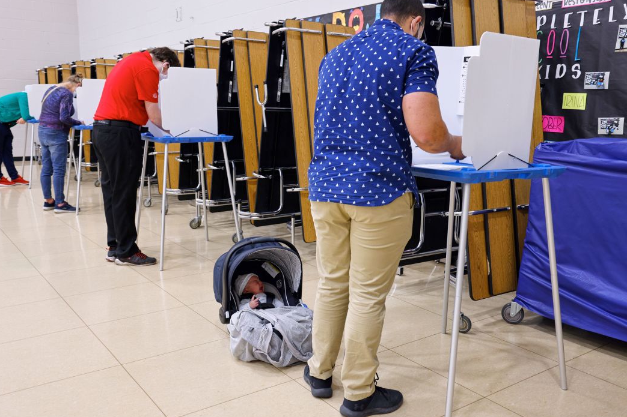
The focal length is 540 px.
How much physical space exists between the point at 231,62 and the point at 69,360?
9.28 ft

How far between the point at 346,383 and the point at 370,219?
1.90 feet

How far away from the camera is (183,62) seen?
5.06 metres

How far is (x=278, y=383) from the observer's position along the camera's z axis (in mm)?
2104

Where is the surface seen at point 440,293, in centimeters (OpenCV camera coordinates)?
(73, 49, 312)

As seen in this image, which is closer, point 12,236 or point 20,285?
point 20,285

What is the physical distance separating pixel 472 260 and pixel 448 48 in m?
1.07

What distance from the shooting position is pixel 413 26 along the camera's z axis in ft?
5.80

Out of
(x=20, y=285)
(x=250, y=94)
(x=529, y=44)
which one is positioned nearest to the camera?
(x=529, y=44)

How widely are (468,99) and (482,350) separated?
1153 mm

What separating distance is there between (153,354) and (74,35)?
10023 mm

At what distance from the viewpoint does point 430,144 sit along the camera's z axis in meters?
1.65

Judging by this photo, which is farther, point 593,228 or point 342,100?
point 593,228

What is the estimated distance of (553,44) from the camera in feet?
10.4

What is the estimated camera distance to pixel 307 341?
226cm

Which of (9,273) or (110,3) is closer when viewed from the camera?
(9,273)

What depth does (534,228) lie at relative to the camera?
8.61 ft

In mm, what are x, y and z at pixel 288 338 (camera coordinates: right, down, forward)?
(-101, 531, 2213)

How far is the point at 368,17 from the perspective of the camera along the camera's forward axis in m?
4.52

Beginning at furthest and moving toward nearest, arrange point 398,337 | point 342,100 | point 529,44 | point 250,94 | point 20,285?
point 250,94 > point 20,285 > point 398,337 > point 529,44 > point 342,100

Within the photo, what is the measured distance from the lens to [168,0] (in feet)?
24.3

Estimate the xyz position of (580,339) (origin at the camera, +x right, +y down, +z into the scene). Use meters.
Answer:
(1.22, 0.60, 2.50)

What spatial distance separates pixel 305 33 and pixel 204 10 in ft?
11.8
